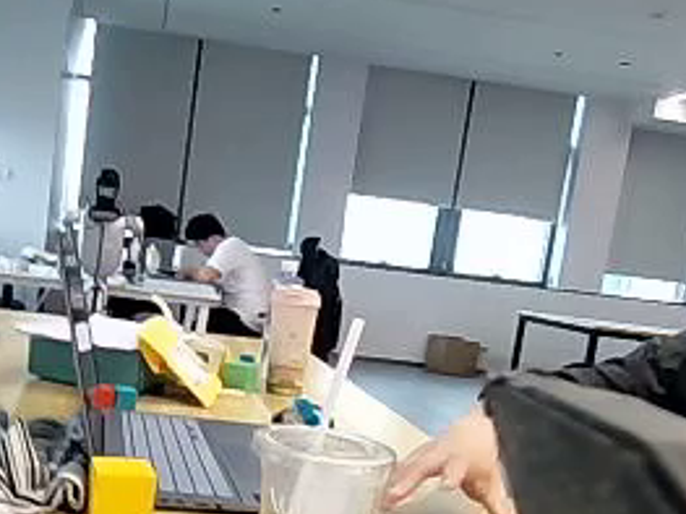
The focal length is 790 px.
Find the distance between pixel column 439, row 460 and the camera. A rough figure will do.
75 centimeters from the camera.
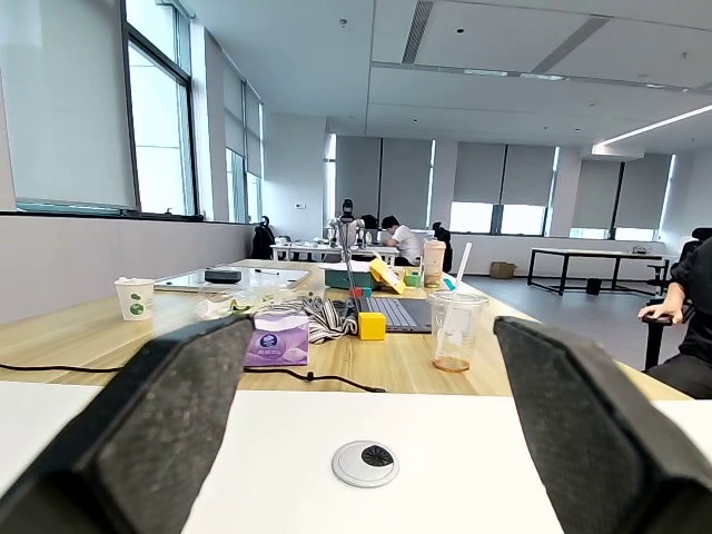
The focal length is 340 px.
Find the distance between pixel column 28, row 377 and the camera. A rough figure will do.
44 centimeters from the camera.
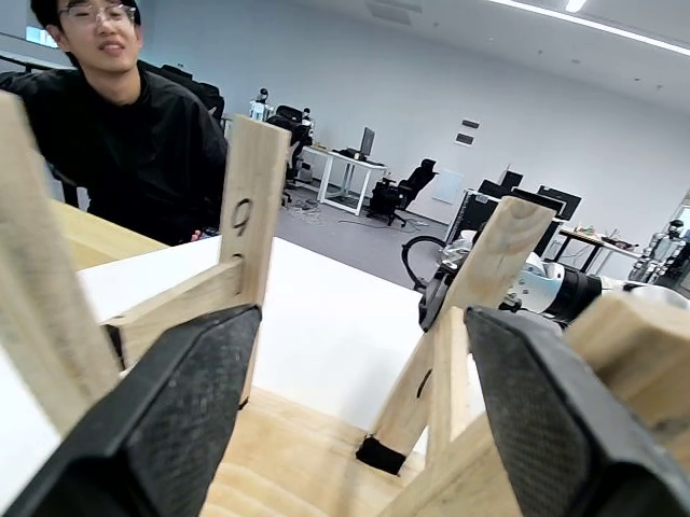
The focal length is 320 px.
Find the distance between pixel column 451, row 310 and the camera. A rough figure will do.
24 centimeters from the camera.
